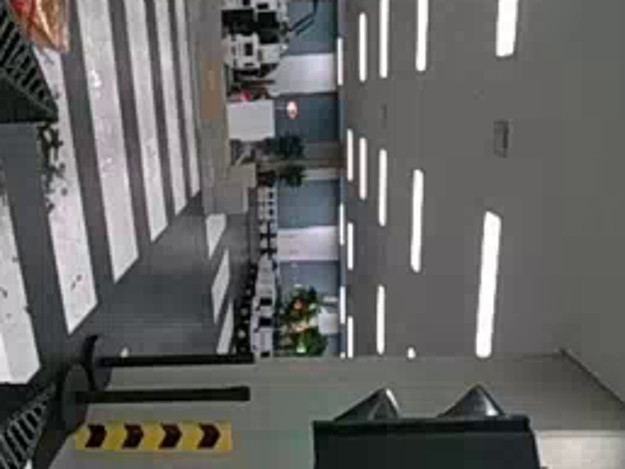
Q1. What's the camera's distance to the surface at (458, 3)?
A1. approx. 5.01 meters

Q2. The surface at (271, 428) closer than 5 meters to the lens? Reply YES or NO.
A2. YES

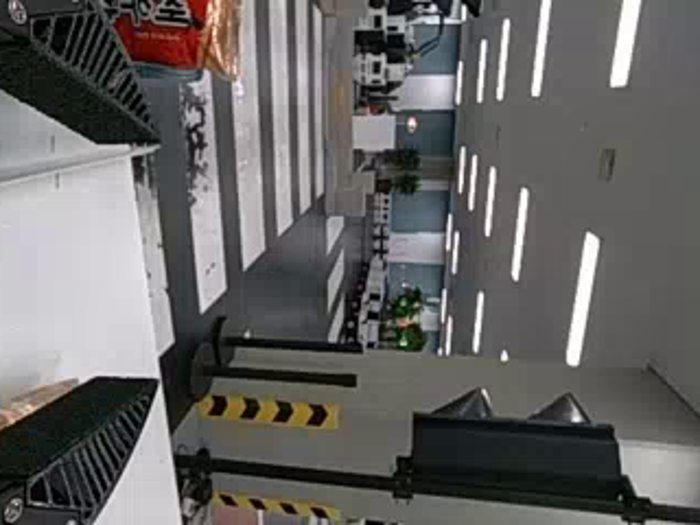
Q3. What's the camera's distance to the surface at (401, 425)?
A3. approx. 2.52 meters

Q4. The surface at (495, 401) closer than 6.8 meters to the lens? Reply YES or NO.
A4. YES

